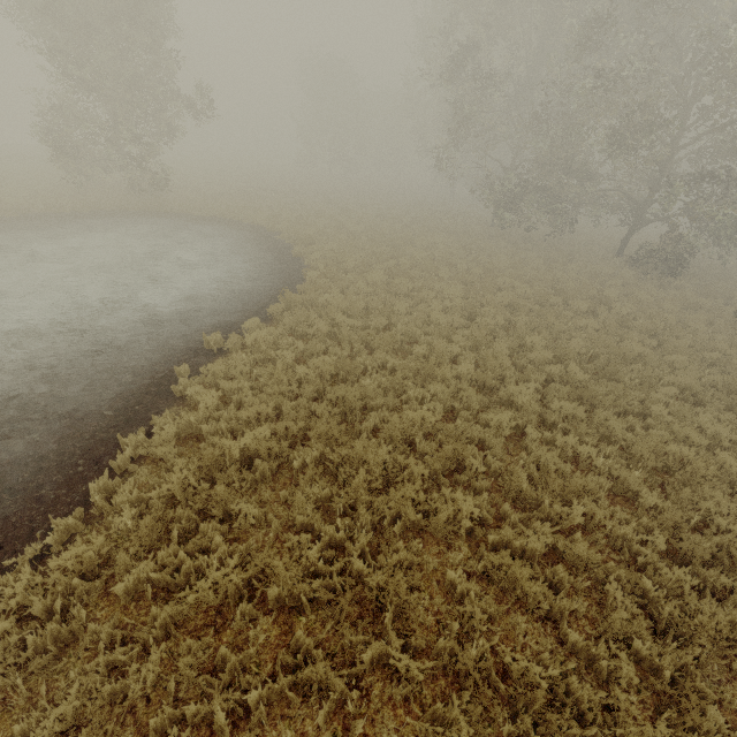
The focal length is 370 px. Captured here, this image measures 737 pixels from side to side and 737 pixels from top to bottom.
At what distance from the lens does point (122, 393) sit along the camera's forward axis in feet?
24.2

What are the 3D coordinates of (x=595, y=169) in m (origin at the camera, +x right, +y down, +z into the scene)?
(13.97, -12.20, 22.64)

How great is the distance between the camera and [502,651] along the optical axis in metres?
4.20

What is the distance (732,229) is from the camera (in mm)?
19219

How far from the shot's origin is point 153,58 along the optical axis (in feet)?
72.3

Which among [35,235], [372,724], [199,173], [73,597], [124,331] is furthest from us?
[199,173]

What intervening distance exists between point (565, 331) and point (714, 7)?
19.6 meters

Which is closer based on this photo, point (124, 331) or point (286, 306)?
point (124, 331)

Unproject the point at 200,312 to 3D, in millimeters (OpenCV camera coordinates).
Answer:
(-4966, -1655, 10922)

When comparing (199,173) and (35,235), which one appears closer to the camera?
(35,235)

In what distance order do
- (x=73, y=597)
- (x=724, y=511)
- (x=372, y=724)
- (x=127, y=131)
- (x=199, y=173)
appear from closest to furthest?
(x=372, y=724) → (x=73, y=597) → (x=724, y=511) → (x=127, y=131) → (x=199, y=173)

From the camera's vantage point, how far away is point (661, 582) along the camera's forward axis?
4.86 meters

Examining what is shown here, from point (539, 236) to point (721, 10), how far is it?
12.6 meters

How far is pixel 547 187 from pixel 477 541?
23.5 meters

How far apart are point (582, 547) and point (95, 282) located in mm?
14811

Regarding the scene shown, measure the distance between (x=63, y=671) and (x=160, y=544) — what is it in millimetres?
1406

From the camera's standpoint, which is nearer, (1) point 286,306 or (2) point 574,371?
(2) point 574,371

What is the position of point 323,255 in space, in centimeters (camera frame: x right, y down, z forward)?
(-195, -487, 1581)

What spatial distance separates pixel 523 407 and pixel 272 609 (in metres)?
5.92

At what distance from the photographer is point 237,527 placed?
5.14 metres

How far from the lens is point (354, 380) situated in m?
8.30

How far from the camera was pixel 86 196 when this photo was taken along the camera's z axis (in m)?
20.0
